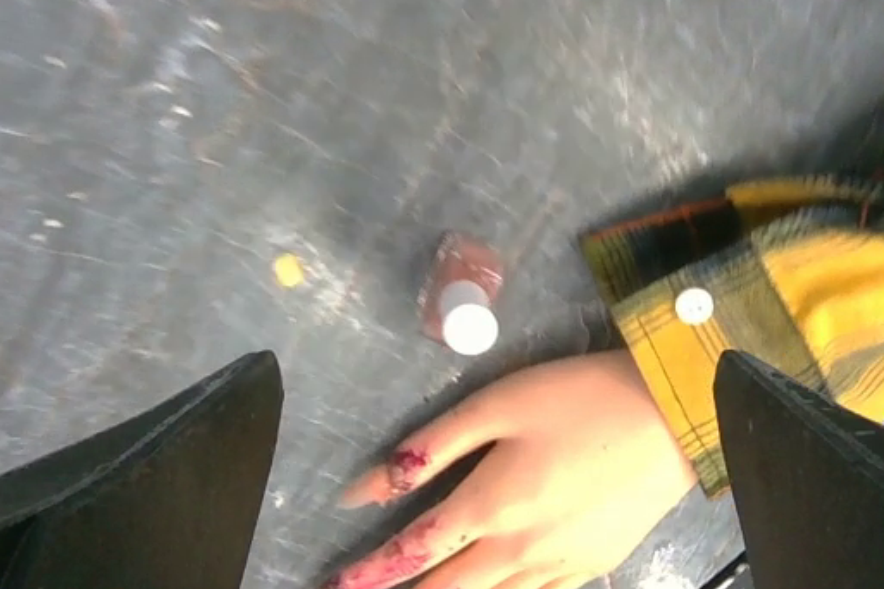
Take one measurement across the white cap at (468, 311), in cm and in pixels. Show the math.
True span ≈ 2.4 cm
Endpoints: (467, 280), (471, 354)
Apparent span = √((471 − 467)² + (354 − 280)²) = 74 px
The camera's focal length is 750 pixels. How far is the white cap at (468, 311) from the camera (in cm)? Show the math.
Depth = focal length × true span / apparent span = 750 × 2.4 / 74 = 24.3 cm
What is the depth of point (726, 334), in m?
0.253
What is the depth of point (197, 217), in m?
0.266
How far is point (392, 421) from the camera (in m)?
0.292
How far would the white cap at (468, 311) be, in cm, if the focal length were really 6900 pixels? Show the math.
Depth = focal length × true span / apparent span = 6900 × 2.4 / 74 = 223.8 cm
